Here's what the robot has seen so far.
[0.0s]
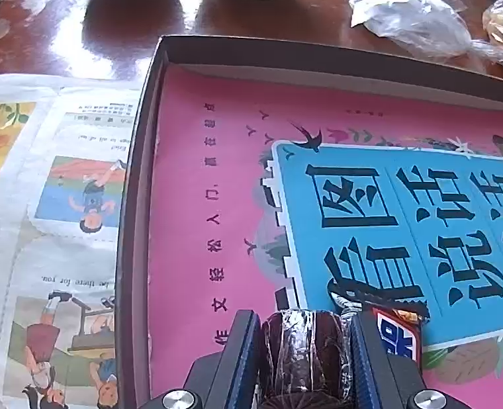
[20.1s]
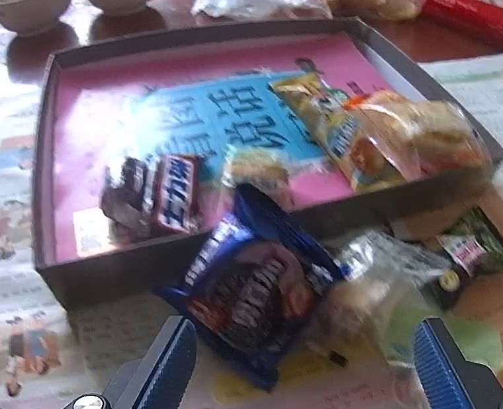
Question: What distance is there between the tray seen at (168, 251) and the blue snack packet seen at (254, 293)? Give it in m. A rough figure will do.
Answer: 0.05 metres.

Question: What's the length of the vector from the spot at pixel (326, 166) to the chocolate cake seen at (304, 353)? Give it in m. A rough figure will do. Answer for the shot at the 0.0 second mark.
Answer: 0.11 metres.

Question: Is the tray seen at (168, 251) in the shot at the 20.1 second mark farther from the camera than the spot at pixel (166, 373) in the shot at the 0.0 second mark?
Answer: Yes.

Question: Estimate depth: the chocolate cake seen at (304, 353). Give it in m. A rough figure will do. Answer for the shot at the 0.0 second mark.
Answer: 0.11 metres.

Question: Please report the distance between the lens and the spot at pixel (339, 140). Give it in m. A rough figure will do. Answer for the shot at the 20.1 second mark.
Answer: 0.25 metres.

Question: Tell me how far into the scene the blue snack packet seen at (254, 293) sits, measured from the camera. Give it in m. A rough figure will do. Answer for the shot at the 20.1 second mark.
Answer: 0.17 metres.

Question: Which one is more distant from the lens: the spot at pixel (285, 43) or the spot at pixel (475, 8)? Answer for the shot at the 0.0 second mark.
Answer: The spot at pixel (475, 8).

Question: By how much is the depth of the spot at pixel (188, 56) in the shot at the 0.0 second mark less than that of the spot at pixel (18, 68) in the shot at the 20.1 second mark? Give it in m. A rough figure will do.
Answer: 0.16 metres.

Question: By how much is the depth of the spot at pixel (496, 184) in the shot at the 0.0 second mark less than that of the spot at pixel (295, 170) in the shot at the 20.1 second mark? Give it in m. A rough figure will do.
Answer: 0.05 metres.

